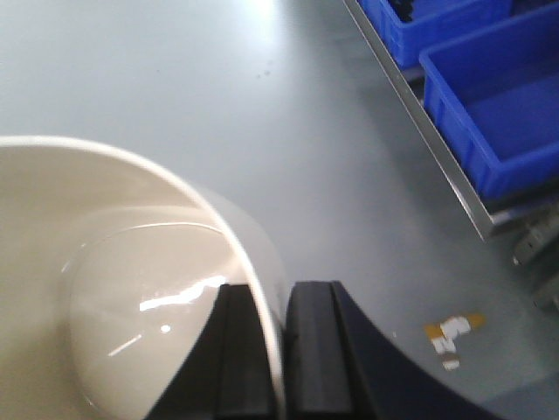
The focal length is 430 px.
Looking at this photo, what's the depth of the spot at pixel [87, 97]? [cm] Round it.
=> 165
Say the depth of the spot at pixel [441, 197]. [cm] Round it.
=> 119
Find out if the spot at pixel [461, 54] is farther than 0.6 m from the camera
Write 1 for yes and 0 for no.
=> 1
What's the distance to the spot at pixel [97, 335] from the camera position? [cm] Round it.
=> 18
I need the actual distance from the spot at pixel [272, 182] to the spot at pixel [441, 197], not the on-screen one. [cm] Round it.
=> 48
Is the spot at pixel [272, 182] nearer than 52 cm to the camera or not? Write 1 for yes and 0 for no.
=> 0
